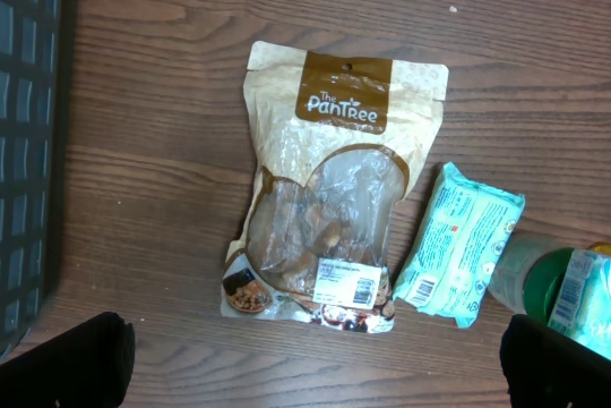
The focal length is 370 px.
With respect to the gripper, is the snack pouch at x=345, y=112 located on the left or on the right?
right

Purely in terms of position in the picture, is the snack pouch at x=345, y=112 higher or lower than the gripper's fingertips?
higher

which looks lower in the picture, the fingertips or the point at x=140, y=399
the point at x=140, y=399

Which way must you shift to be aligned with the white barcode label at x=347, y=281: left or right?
right

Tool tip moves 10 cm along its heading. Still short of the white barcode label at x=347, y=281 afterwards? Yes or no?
yes

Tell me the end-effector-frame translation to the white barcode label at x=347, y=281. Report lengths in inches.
1.3 to the right / 4.2 down / 6.3 forward

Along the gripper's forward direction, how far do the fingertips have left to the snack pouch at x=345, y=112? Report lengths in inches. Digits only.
8.2

